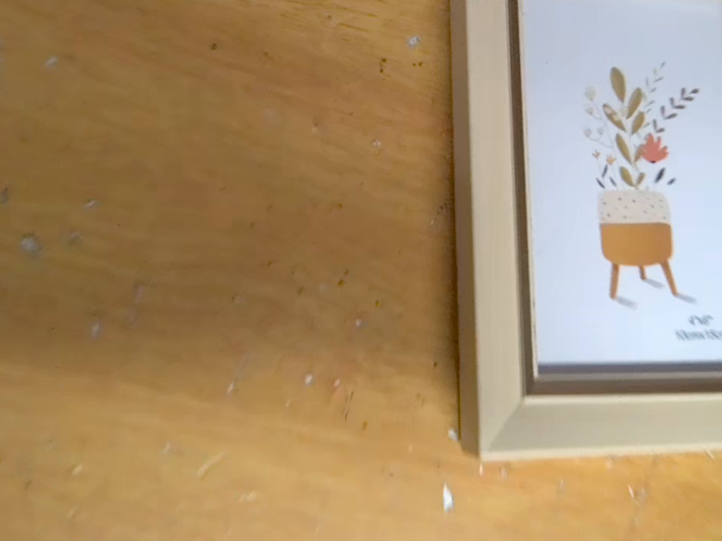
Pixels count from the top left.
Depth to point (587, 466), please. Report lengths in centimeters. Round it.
Close to 19 centimeters.
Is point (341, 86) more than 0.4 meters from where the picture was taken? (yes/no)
no
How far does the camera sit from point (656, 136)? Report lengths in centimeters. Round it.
21 centimeters from the camera.
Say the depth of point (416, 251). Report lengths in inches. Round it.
The camera is 8 inches from point (416, 251).
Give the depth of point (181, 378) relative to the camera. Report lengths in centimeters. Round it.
Point (181, 378) sits about 18 centimeters away.
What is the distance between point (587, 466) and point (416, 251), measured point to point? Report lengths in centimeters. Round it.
About 10 centimeters.
